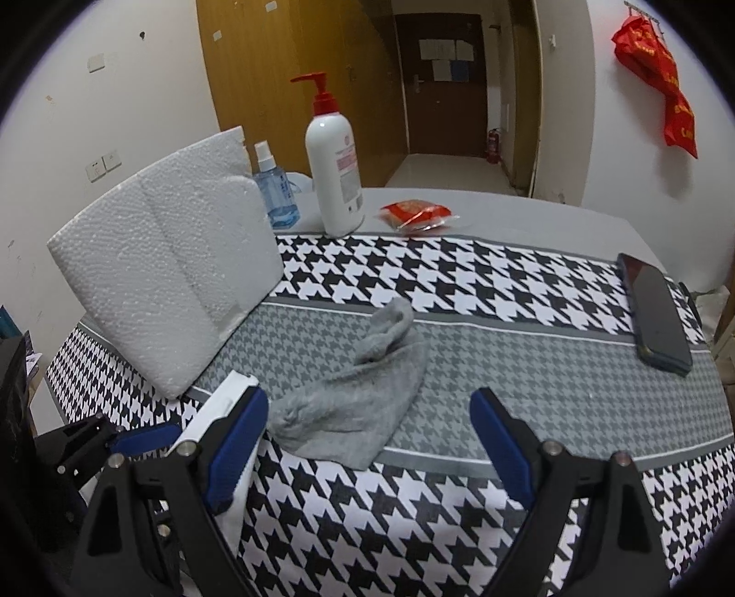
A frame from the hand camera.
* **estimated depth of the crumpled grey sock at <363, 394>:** 159 mm
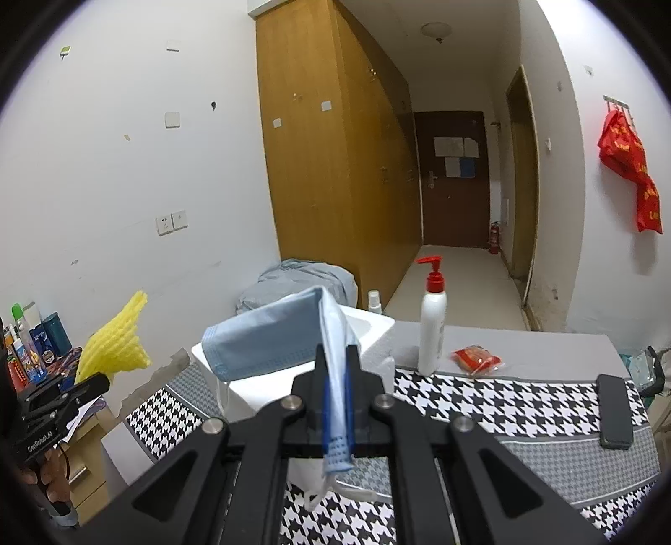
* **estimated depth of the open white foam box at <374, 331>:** 271 mm
